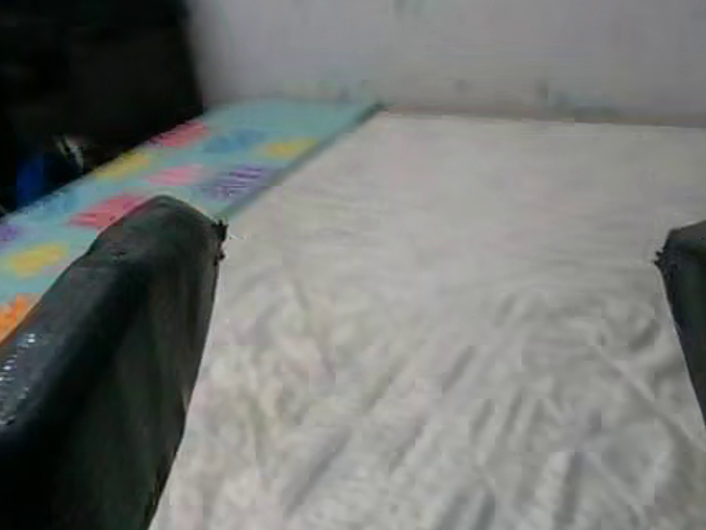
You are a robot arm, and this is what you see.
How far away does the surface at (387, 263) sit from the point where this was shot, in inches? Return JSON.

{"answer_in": 38.6}

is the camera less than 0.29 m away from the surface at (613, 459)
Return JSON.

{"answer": false}

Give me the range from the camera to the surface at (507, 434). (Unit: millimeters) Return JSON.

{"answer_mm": 672}

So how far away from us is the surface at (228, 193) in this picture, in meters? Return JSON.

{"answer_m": 1.292}

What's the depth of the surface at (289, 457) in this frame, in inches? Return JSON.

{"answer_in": 27.3}

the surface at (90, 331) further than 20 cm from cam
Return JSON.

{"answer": false}

